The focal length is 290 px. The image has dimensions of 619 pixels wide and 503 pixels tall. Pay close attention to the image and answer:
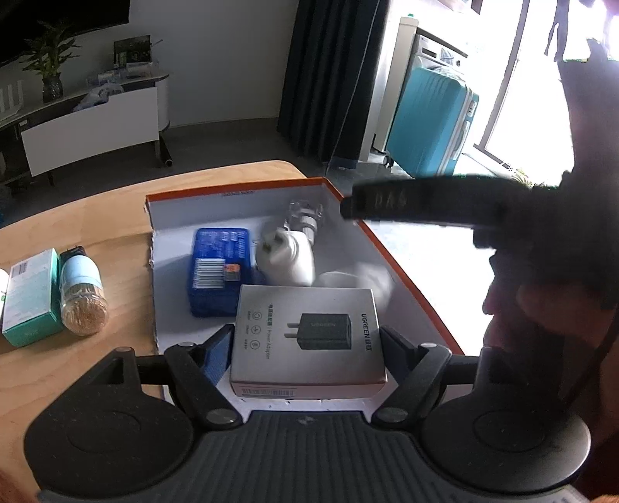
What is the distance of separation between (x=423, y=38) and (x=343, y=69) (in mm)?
637

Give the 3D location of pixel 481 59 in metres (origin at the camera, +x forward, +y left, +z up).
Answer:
(1.690, -1.496, 1.810)

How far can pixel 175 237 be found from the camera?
31.2 cm

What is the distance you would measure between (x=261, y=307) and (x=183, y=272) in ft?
0.551

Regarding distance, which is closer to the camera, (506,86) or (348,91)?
(348,91)

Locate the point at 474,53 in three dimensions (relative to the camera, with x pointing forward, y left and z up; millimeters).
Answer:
(1498, -1272, 1646)

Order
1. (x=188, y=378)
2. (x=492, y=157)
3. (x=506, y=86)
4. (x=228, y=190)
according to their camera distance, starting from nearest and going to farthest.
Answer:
(x=188, y=378) → (x=228, y=190) → (x=506, y=86) → (x=492, y=157)

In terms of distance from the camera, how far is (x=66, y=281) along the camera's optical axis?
195 millimetres

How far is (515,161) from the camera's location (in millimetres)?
1972

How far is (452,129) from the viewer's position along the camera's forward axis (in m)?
1.081

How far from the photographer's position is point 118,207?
0.342 metres

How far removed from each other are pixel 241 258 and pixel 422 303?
0.549 ft

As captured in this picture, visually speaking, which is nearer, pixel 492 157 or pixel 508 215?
pixel 508 215

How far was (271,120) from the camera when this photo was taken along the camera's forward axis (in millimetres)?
1590

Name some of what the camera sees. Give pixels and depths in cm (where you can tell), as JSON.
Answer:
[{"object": "clear faceted fitting", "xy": [306, 217]}, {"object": "toothpick jar", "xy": [81, 298], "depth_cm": 19.0}, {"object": "blue packet", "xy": [221, 271], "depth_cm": 24.5}, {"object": "teal carton", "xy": [29, 298]}, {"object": "grey UGREEN power adapter box", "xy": [308, 341], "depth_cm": 13.6}, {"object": "wooden table", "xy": [97, 217], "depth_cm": 32.2}]

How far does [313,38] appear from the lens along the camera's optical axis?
1.064 metres

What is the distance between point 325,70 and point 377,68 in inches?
9.25

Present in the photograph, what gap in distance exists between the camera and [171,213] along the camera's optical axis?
31.0 centimetres
